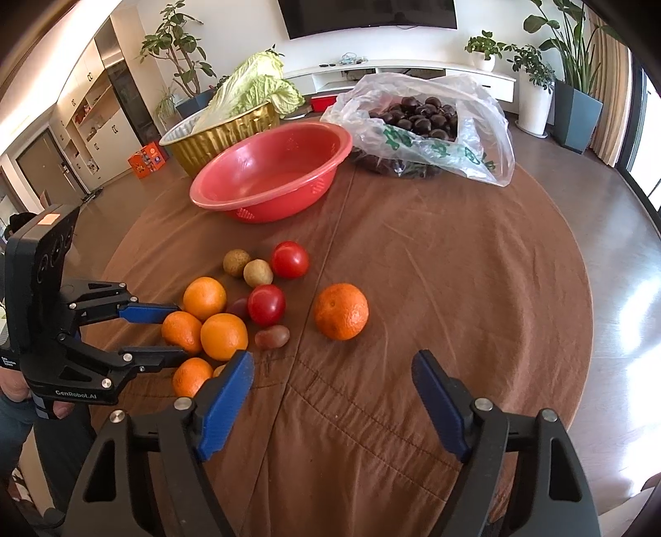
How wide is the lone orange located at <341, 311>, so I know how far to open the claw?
3.6 centimetres
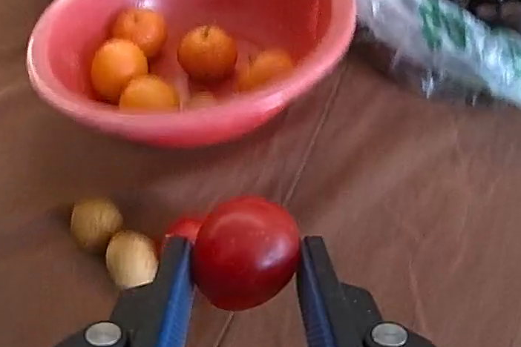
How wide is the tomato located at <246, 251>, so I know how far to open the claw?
2.7 centimetres
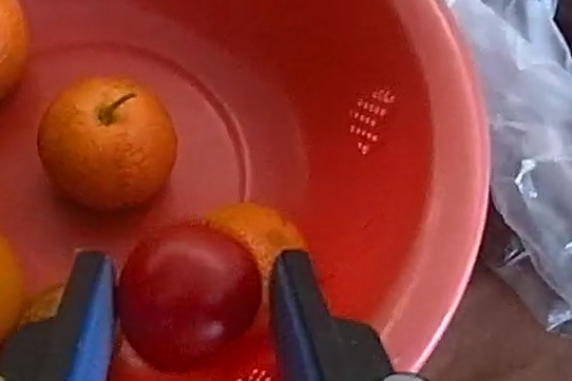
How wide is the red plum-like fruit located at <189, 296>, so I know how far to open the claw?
3.2 centimetres
